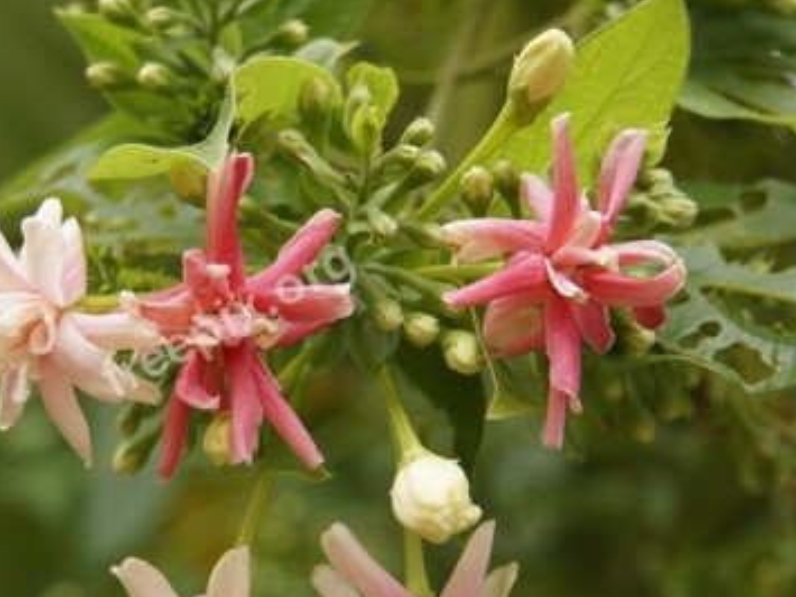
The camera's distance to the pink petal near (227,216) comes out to 37.1 centimetres.
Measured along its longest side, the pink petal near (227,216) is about 1.6 centimetres.
